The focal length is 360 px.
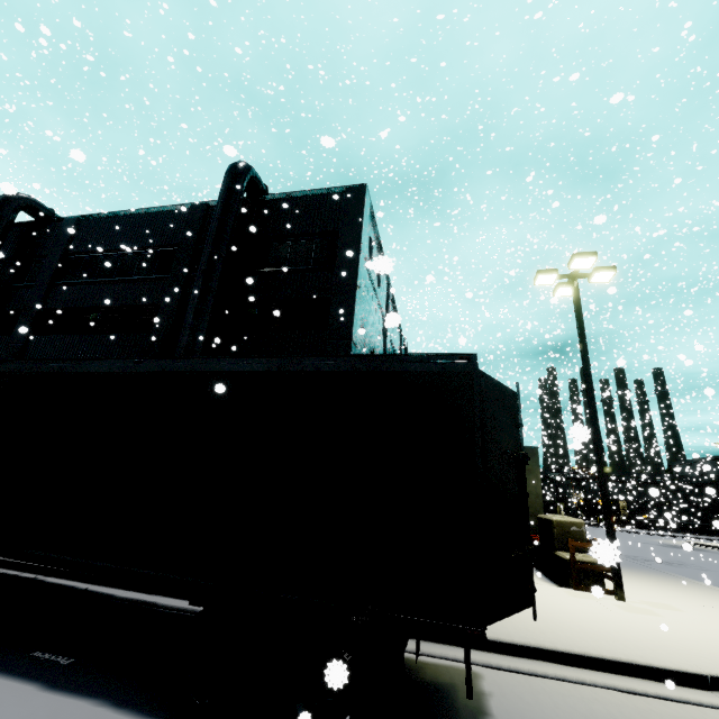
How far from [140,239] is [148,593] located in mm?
16718

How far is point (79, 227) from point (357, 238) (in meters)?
16.0

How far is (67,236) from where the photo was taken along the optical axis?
1912cm

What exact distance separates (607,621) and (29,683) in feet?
31.4

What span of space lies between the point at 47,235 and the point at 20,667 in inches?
900

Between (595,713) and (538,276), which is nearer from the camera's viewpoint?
(595,713)

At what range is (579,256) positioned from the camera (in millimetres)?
11539

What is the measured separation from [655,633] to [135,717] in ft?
28.8

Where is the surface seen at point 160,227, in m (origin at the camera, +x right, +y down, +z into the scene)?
(-10.08, -6.67, 18.17)

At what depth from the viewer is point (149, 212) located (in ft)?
61.5

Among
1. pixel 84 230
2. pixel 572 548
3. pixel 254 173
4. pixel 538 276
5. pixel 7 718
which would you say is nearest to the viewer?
pixel 7 718

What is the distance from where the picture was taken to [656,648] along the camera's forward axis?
6098 millimetres

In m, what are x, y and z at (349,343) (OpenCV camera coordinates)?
(-0.36, -0.61, 13.38)

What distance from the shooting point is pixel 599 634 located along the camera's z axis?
21.5 ft

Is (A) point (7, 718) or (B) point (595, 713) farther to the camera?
(B) point (595, 713)

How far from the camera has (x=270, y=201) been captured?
1717 cm

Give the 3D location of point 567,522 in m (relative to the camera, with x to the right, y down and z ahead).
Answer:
(6.72, 5.27, 11.59)

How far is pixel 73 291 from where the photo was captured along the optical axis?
17.8 meters

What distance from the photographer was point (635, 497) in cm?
7656

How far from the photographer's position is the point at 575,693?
4.92m

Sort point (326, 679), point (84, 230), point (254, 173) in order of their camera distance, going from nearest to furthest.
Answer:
point (326, 679) < point (254, 173) < point (84, 230)

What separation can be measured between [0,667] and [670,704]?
8.62 m

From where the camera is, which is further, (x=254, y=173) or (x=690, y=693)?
(x=254, y=173)
